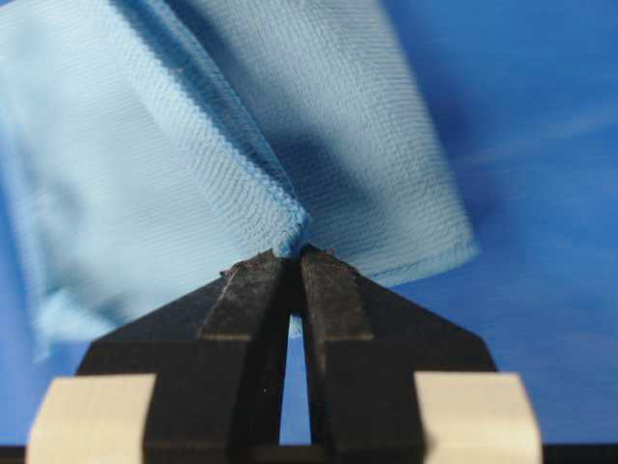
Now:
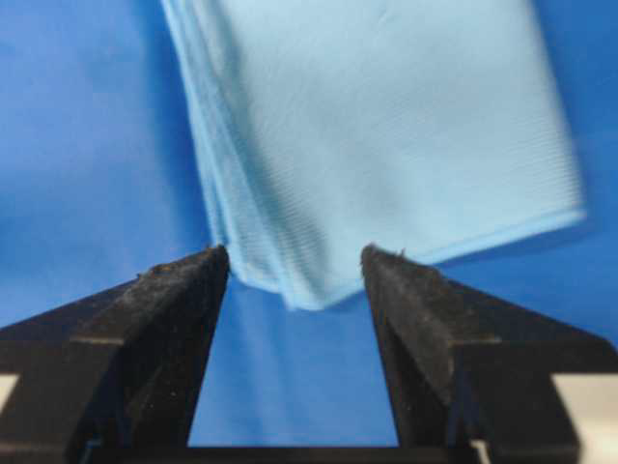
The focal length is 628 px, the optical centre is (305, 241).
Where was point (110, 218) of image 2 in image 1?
out of view
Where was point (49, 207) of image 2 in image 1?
out of view
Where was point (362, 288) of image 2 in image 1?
hidden
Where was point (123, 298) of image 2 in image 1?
on the gripper
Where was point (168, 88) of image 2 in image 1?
out of view
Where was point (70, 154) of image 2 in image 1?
out of view
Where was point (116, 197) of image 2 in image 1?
out of view
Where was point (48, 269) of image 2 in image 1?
out of view
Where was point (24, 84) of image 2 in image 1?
out of view
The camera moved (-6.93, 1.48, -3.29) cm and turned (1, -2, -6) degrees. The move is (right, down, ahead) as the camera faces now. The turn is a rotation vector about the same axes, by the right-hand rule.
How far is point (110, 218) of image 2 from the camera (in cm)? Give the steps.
Same point in image 1: out of view, so can't triangulate
Depth ≈ 28.5 cm
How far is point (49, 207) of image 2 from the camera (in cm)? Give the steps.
Same point in image 1: out of view, so can't triangulate
Depth ≈ 28.8 cm
